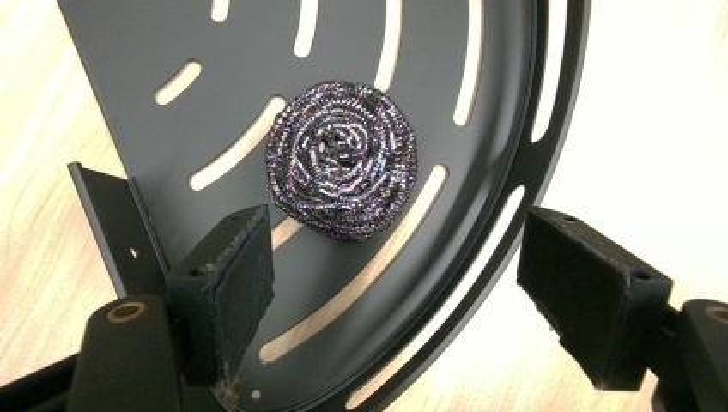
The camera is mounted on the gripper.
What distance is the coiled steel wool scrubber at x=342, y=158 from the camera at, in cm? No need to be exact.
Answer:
Depth: 13 centimetres.
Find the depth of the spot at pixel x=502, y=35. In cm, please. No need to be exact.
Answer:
Looks like 18 centimetres.
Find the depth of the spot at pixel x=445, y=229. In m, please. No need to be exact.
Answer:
That's 0.17 metres.
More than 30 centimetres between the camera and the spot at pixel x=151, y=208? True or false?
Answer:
False
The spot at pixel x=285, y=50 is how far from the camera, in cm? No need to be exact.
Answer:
It's roughly 17 centimetres from the lens.
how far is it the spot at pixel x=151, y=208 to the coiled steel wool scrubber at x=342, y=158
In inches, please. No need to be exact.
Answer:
About 4 inches apart.
